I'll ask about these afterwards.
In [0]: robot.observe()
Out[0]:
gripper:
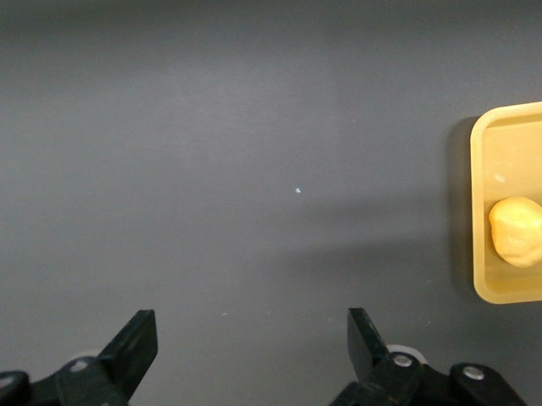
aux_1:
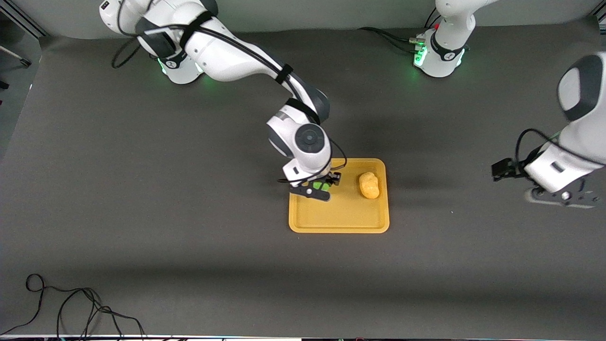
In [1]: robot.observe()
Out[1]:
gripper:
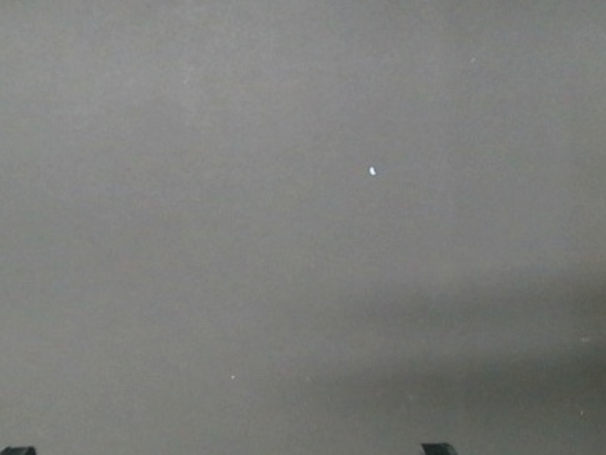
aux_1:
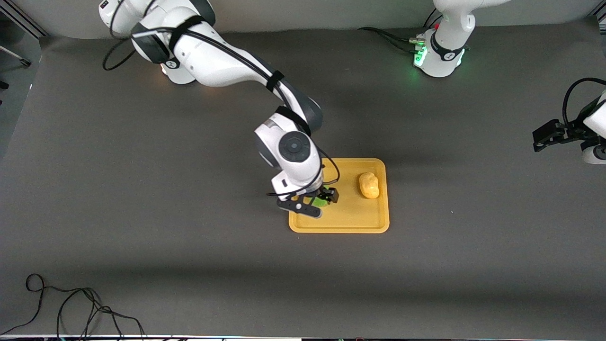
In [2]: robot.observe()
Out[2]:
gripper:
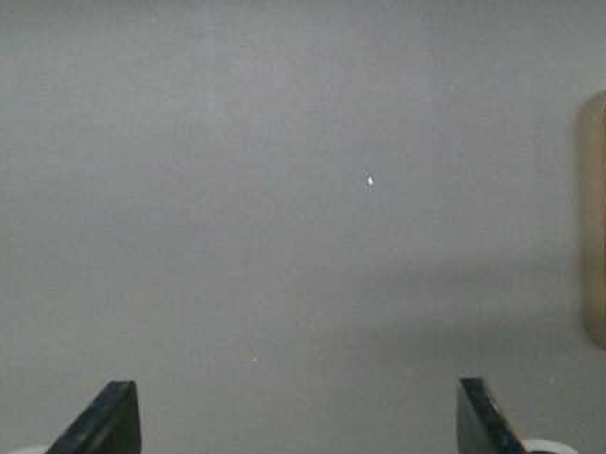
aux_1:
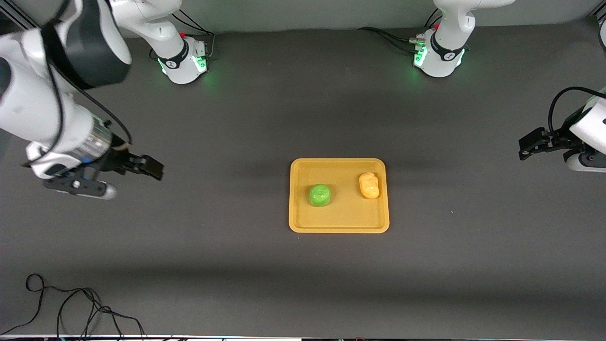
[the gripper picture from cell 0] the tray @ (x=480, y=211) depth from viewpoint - 42 cm
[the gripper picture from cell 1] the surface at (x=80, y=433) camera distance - 59 cm
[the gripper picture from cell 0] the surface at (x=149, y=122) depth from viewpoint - 45 cm
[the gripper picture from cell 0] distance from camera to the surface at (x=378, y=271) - 47 cm
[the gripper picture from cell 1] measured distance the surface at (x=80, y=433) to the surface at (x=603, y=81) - 55 cm
